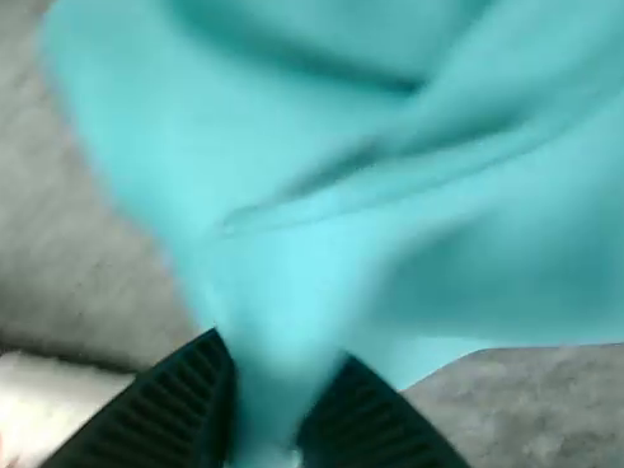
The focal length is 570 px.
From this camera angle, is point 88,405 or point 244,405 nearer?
point 244,405

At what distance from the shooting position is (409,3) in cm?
12.8

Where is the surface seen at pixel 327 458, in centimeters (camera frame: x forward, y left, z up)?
(9.2, -0.2, -3.6)

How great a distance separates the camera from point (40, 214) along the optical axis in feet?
0.604

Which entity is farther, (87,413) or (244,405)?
(87,413)

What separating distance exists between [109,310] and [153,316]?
0.016 m

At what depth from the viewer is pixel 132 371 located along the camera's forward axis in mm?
224

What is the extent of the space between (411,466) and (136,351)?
15.3 centimetres

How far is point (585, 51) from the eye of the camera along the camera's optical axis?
128mm

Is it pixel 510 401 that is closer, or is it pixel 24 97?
pixel 24 97

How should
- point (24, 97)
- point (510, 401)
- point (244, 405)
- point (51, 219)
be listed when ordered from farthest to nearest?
point (510, 401) → point (51, 219) → point (24, 97) → point (244, 405)

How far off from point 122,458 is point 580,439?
0.615 ft

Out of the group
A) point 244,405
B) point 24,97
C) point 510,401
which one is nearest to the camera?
point 244,405

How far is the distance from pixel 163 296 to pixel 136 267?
14 millimetres

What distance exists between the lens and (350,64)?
135 mm

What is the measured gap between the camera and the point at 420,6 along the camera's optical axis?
128 millimetres

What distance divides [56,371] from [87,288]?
47mm

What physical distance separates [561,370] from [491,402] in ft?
0.091

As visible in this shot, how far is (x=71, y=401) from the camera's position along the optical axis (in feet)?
0.712

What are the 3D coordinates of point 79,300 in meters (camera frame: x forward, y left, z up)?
(0.205, 0.083, -0.024)

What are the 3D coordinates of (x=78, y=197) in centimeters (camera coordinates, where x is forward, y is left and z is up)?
(17.8, 7.3, 1.1)

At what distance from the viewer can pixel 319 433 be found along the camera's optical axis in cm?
9.8

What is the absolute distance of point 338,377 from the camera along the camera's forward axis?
0.114 m
